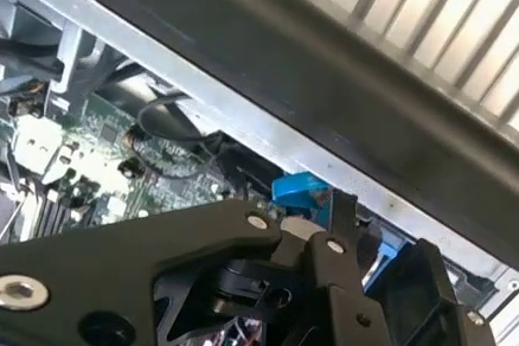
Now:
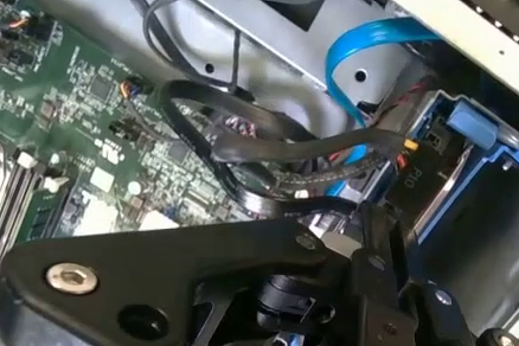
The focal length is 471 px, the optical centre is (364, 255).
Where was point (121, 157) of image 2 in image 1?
[131, 188]
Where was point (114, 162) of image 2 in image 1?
[125, 193]
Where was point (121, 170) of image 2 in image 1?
[131, 198]
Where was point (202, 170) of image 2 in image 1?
[198, 198]
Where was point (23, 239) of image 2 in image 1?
hidden
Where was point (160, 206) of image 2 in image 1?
hidden
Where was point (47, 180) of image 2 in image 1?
[73, 212]
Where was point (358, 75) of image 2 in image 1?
hidden
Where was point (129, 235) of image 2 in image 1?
on the gripper
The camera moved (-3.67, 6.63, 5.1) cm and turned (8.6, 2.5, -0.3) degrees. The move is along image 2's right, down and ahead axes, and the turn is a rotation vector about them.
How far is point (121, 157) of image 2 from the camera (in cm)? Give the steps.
In image 1: (131, 188)
Lens distortion: small
With the camera's turn undone = (131, 188) rotated by (-8.6, -2.5, 0.3) degrees = (108, 257)
Shift in y = 257 − 157 = 100 px
Pixels from centre = 257 − 255 = 2 px
Depth = (focal length × move down − pixels from centre × move ahead) / shift = (471 × 6.63 − 2 × 5.1) / 100 = (3122.73 − 10.2) / 100 = 3112.53 / 100 = 31.1 cm
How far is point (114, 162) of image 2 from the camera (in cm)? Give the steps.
In image 1: (125, 193)
Lens distortion: small
With the camera's turn undone = (125, 193) rotated by (-8.6, -2.5, 0.3) degrees = (101, 262)
Shift in y = 262 − 162 = 100 px
Pixels from centre = 262 − 255 = 7 px
Depth = (focal length × move down − pixels from centre × move ahead) / shift = (471 × 6.63 − 7 × 5.1) / 100 = (3122.73 − 35.7) / 100 = 3087.03 / 100 = 30.9 cm
